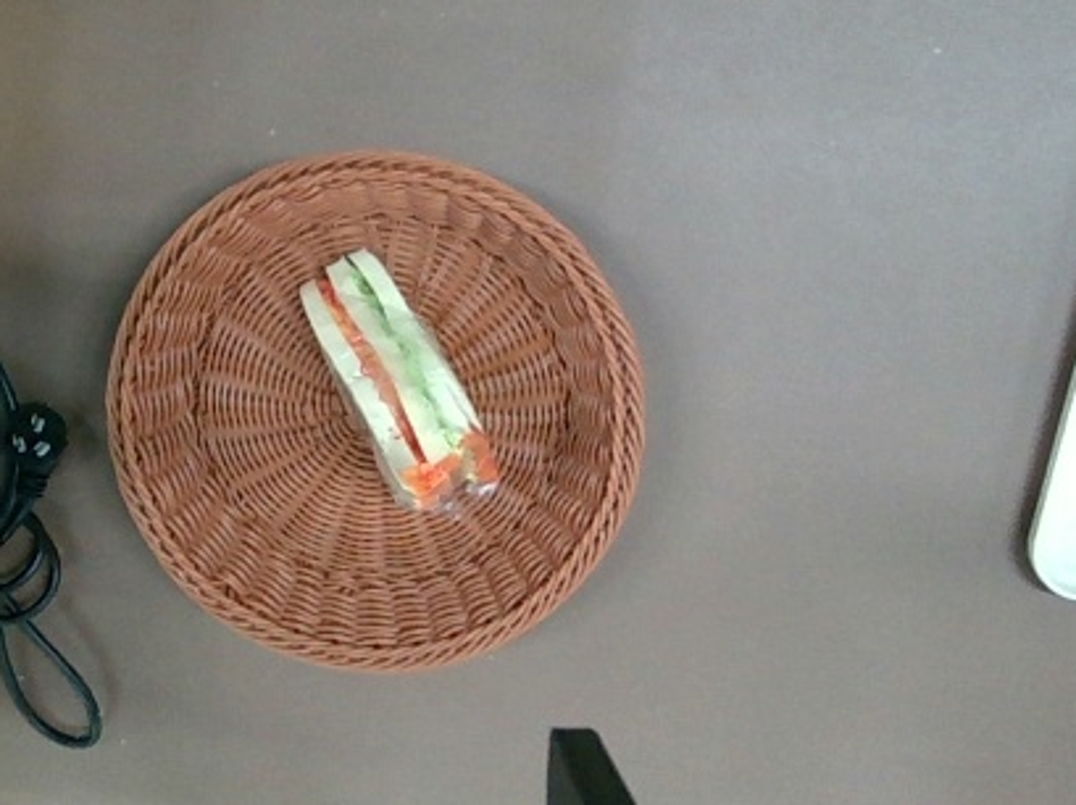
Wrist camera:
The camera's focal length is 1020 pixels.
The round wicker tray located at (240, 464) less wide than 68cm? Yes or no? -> Yes
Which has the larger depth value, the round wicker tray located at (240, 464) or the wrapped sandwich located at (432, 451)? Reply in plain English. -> From the camera's viewpoint, the farther of the round wicker tray located at (240, 464) and the wrapped sandwich located at (432, 451) is the round wicker tray.
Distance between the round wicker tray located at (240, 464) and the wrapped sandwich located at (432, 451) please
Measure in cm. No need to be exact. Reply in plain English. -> The distance from the round wicker tray located at (240, 464) to the wrapped sandwich located at (432, 451) is 17cm.
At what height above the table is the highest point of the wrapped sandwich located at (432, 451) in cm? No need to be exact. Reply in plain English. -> Measured up from the table, the highest point of the wrapped sandwich located at (432, 451) is at 13cm.
